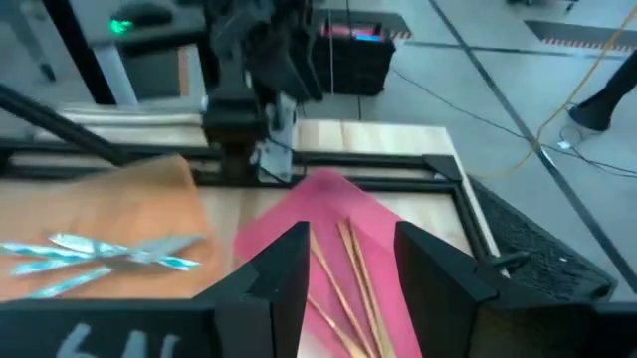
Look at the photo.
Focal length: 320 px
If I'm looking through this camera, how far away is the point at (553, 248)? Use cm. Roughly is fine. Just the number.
82
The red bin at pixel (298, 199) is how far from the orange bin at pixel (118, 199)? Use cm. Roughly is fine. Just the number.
26
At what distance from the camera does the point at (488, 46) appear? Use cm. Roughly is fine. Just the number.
267
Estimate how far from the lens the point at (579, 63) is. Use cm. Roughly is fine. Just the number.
263
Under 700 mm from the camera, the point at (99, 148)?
Yes
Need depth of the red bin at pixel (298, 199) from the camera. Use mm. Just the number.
490
